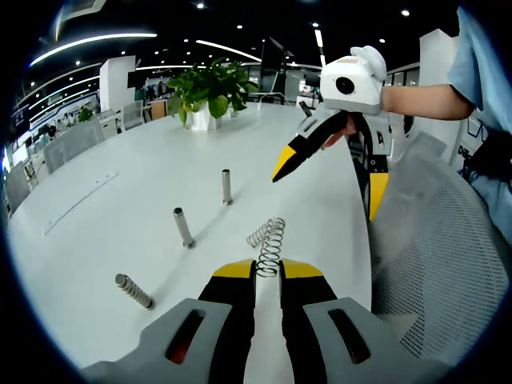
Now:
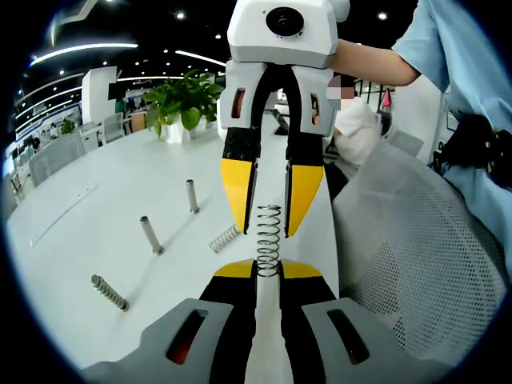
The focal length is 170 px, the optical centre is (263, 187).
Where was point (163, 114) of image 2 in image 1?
[189, 101]
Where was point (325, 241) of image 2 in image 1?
[358, 239]
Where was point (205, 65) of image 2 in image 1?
[226, 54]
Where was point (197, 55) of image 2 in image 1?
[218, 45]
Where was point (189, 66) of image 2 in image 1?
[210, 56]
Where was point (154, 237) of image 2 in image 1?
[186, 230]
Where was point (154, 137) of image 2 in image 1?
[178, 124]
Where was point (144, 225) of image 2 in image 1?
[177, 217]
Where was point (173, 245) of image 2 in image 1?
[205, 238]
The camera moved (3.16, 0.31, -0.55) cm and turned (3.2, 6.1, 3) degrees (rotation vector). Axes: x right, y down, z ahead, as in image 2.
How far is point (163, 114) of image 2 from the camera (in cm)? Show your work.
Match in image 1: (189, 101)
Lens distortion: too large to triangulate
Depth ≈ 53.0 cm
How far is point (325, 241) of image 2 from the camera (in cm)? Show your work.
Match in image 1: (358, 239)
Lens distortion: too large to triangulate
Depth ≈ 23.1 cm
